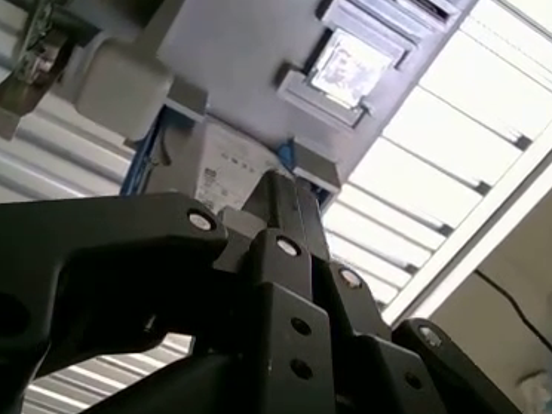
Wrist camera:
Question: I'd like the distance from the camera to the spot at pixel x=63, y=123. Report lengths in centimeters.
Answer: 36.9 centimeters from the camera.

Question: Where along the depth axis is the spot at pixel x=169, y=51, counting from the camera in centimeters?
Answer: 34.1 centimeters or so.

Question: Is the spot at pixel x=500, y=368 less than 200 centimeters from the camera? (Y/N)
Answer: Y

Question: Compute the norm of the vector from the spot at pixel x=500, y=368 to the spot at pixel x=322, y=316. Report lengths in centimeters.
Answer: They're about 173.8 centimeters apart.

